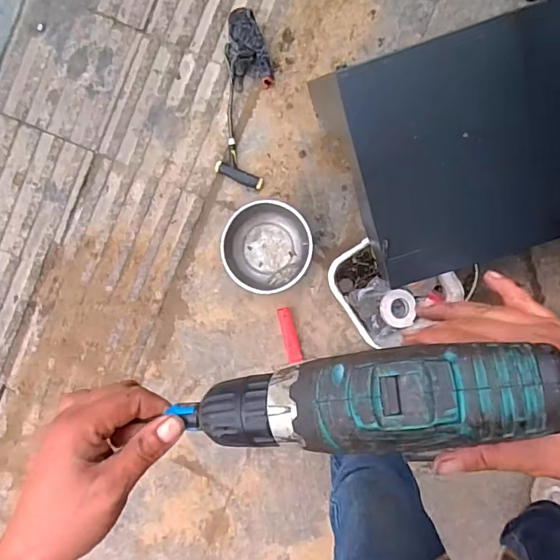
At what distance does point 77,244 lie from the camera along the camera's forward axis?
118.8 cm

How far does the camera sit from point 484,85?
0.718 meters

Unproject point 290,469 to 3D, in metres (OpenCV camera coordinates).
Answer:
(0.024, 0.442, 1.143)

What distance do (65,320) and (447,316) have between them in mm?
1054

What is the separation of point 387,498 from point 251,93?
930 millimetres

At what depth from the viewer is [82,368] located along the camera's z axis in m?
1.175

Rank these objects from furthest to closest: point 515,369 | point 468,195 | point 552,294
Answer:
point 552,294, point 468,195, point 515,369

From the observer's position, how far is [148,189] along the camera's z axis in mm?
1192

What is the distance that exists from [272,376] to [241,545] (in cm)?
104.2

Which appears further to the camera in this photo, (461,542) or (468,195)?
(461,542)

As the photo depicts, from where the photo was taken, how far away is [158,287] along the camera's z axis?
46.19 inches

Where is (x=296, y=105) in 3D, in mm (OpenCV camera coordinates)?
(39, -417, 1172)

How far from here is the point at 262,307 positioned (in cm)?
115.5

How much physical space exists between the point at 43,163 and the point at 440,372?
1.236 m

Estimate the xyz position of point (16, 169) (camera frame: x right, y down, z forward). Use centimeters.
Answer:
(-65.9, -27.6, 122.7)

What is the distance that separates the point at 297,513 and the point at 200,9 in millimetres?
1229

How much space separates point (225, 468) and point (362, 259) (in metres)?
0.582

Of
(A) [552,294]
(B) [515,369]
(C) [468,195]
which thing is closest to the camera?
(B) [515,369]

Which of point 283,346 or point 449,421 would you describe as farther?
point 283,346

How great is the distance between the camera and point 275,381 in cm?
26.7

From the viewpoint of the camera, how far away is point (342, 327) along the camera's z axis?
1.148 meters

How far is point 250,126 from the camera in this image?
1178mm
